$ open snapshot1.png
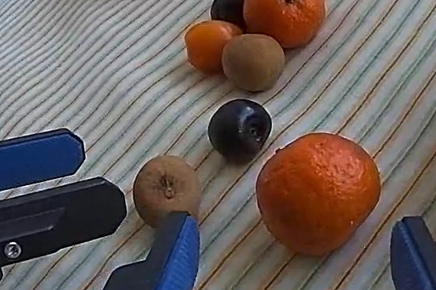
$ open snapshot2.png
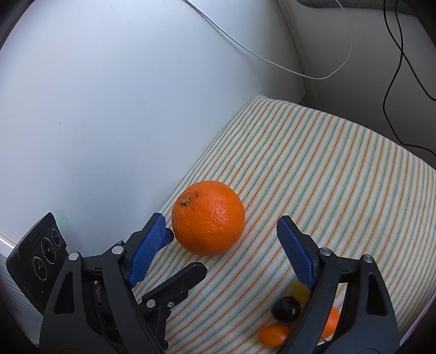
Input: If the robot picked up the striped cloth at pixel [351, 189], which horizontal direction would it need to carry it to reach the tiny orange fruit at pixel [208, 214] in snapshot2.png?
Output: left
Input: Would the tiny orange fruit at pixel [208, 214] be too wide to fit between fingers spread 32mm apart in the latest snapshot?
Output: yep
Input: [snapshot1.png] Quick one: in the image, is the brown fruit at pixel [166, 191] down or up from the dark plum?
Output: down
